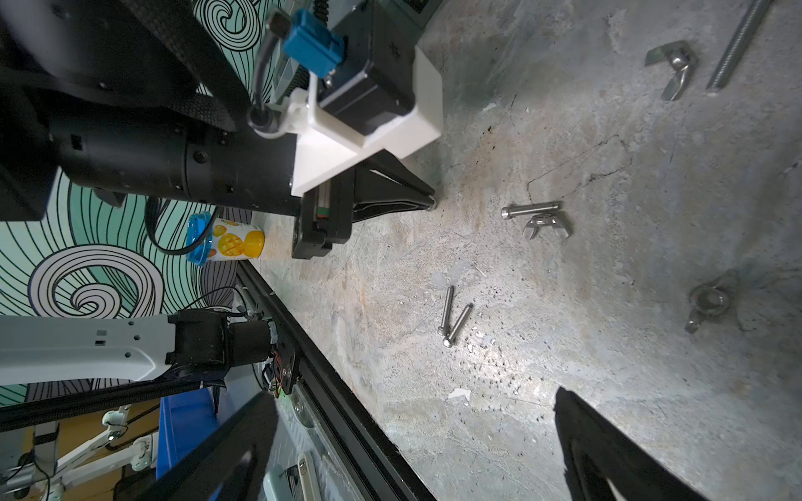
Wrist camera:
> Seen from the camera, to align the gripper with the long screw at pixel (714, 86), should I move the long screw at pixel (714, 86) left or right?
left
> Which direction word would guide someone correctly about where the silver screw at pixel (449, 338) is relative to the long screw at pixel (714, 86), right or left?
left
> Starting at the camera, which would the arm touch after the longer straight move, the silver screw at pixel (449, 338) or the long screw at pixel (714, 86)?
the silver screw
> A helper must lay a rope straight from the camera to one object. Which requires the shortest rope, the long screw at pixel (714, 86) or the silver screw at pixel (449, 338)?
the long screw
